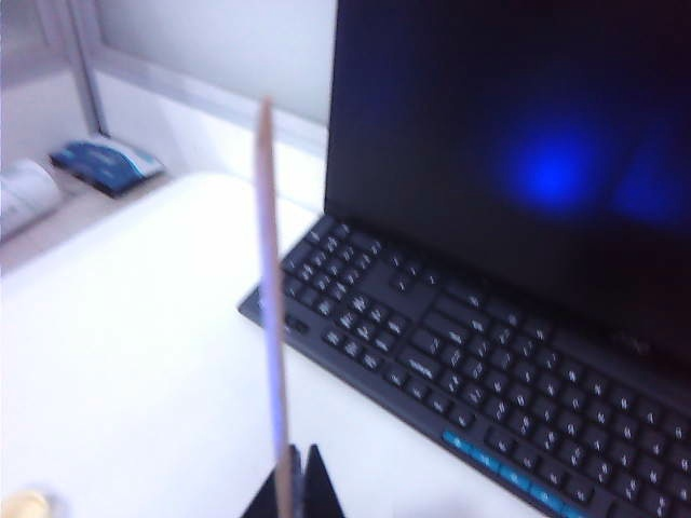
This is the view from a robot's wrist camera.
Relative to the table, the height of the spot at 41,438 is 0.0 inches.
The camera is 13.8 inches above the table.
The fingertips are 10.3 inches off the table.
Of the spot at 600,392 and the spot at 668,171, the spot at 668,171 is higher.
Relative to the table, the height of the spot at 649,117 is 9.6 inches.
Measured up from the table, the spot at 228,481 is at 0.0 inches.
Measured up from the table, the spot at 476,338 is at 1.6 inches.
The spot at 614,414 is 1.7 inches above the table.
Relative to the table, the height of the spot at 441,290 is 1.8 inches.
